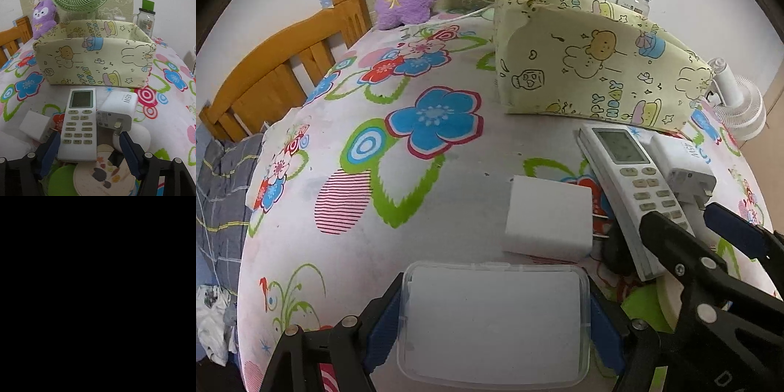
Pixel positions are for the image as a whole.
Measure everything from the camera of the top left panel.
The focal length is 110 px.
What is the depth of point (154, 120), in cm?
15.9
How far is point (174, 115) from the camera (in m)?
0.16
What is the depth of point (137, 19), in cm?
31.2
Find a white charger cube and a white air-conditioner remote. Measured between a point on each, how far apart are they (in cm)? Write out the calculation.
White charger cube: pixel (36, 125), depth ≈ 14.1 cm
White air-conditioner remote: pixel (79, 124), depth ≈ 13.5 cm
Gap across the image ≈ 6.4 cm
Depth gap = 14.1 - 13.5 = 0.6 cm
Distance = sqrt(gap across the image^2 + depth gap^2) = sqrt(6.4^2 + 0.6^2) = 6.4 cm
